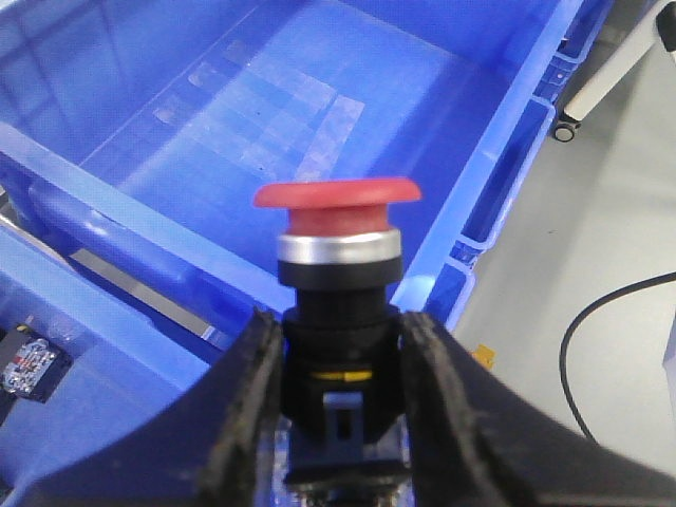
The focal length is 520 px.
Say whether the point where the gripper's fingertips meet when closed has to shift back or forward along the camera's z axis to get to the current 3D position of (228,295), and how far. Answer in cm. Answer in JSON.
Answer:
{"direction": "forward", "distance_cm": 15.7}

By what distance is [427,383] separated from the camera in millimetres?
86

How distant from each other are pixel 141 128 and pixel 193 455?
45.8 cm

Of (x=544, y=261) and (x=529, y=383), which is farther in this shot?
(x=544, y=261)

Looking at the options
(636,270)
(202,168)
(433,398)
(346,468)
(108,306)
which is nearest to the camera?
(433,398)

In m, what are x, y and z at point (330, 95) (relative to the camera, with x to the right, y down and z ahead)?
(-0.009, -0.138, 0.529)

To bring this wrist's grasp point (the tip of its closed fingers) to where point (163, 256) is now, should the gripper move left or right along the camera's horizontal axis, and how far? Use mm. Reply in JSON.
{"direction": "left", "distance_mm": 90}

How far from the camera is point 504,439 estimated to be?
0.211 feet

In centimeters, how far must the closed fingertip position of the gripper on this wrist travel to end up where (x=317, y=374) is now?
1.3

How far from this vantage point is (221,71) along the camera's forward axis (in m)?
0.52

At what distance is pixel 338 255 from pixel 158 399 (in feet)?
0.82

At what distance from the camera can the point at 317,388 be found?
10.4 cm

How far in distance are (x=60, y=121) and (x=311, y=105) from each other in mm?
223

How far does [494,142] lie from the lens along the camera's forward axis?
12.51 inches

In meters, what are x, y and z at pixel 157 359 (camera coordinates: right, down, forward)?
(-0.078, 0.055, 0.226)

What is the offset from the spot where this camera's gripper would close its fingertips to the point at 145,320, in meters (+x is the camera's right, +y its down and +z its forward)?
(-0.087, 0.007, 0.119)

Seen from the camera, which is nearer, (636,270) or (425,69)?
(425,69)

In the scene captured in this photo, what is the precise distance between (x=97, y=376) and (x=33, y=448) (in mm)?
55

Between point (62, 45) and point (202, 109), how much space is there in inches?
5.71

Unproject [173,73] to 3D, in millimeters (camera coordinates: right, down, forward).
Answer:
(-157, -151, 499)

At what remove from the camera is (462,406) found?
74 millimetres

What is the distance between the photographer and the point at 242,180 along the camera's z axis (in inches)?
18.28

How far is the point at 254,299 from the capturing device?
9.71 inches

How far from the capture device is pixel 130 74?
0.45 meters

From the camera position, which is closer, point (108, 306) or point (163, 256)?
point (108, 306)

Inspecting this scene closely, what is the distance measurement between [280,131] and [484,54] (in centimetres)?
23.9

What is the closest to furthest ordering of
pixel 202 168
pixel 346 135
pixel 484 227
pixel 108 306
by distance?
1. pixel 108 306
2. pixel 202 168
3. pixel 346 135
4. pixel 484 227
